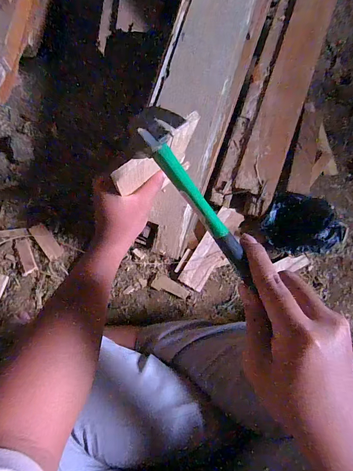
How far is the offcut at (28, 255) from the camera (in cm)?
61.6
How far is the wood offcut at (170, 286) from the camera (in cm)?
60.2
